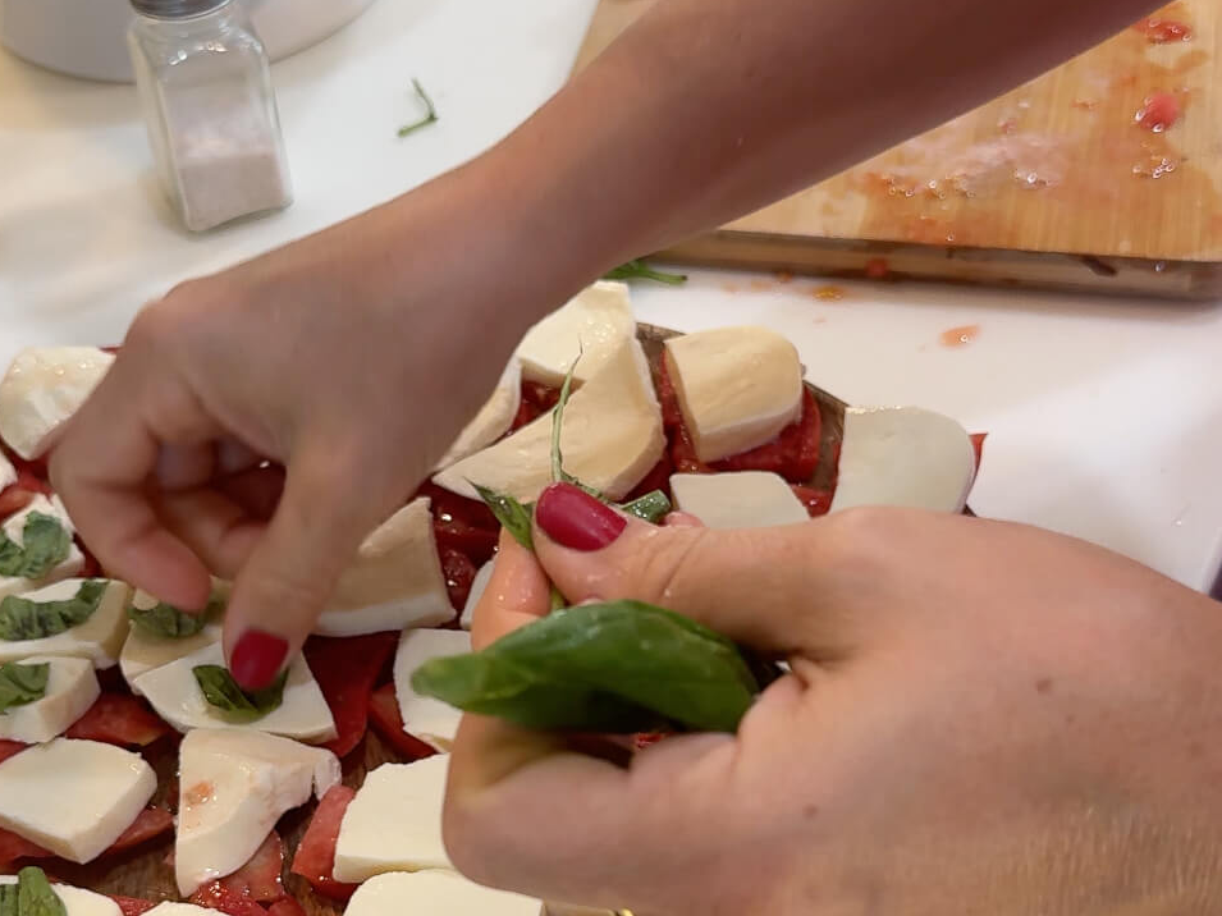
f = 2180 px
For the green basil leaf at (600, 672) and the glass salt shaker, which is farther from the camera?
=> The glass salt shaker is further away.
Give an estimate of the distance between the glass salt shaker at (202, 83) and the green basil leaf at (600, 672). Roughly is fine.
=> Looks like 0.40 m.
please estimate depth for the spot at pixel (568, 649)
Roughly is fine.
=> Estimated at 0.40 m.
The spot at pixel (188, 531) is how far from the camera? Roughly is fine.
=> Maybe 0.59 m.
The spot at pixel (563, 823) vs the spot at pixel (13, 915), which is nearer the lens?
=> The spot at pixel (563, 823), I think.
